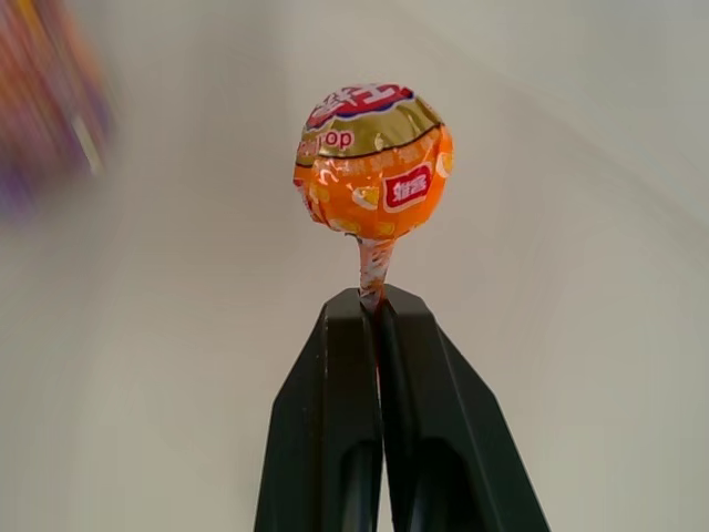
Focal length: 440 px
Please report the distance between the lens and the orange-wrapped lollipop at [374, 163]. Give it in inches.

That's 3.0 in.

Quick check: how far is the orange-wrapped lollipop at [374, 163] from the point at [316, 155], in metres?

It's about 0.012 m.

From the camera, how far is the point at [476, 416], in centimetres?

Approximately 6.3 cm.

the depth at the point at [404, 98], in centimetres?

Close to 8.2 cm.

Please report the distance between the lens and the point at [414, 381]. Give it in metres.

It's roughly 0.066 m from the lens.

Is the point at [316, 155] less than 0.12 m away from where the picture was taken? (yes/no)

Yes.

